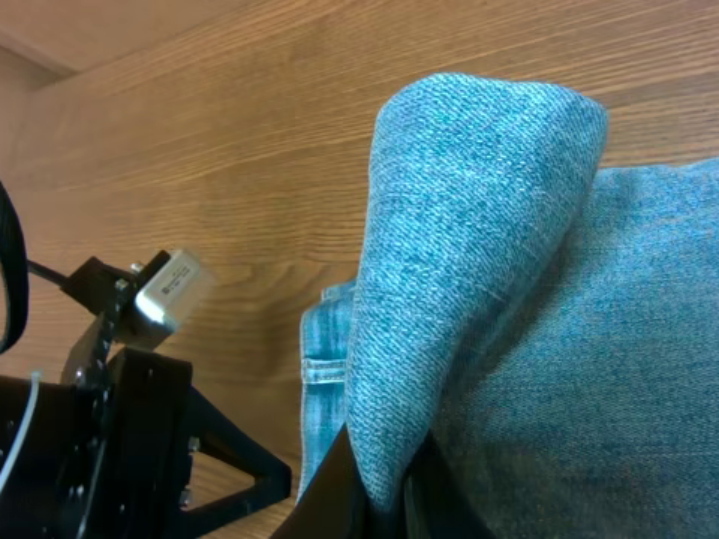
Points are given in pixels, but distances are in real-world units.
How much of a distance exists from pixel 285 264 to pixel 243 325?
0.054 metres

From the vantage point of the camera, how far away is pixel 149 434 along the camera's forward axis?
19.3cm

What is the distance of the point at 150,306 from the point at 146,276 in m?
0.017

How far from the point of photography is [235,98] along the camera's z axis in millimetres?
430

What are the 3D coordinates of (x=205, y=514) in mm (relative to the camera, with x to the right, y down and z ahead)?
(-63, 101, 203)

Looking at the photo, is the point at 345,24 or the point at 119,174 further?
the point at 119,174

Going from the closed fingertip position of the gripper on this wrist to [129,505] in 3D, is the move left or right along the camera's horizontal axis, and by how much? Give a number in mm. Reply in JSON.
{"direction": "left", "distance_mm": 88}

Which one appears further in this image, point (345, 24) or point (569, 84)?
point (345, 24)

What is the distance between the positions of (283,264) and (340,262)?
0.161ft

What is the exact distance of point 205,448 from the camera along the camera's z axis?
233 millimetres

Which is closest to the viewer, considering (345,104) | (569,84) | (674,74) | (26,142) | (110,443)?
(110,443)

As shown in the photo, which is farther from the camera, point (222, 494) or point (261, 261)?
point (261, 261)

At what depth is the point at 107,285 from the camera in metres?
0.232

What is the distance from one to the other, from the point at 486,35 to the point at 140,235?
340 mm

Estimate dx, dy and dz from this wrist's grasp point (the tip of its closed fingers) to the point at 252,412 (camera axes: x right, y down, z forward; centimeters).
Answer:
(-7.6, 6.1, 23.4)

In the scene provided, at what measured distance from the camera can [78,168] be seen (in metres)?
0.554

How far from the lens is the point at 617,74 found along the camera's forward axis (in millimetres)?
253

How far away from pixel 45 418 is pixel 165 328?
0.064 metres

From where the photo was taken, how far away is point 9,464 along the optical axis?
0.536ft

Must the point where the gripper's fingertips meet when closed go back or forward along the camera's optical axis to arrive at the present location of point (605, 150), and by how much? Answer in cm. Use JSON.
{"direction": "forward", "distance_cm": 15.1}

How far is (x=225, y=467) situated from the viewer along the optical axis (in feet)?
1.070

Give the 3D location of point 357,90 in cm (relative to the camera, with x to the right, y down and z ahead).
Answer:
(-0.1, -13.0, 35.4)

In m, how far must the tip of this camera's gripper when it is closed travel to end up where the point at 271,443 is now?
0.240

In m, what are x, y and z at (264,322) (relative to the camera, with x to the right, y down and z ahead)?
(-0.066, 0.037, 0.344)

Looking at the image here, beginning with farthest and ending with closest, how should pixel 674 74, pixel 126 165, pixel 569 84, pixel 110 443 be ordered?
1. pixel 126 165
2. pixel 569 84
3. pixel 674 74
4. pixel 110 443

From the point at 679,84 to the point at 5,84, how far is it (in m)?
0.737

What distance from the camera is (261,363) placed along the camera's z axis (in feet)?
1.100
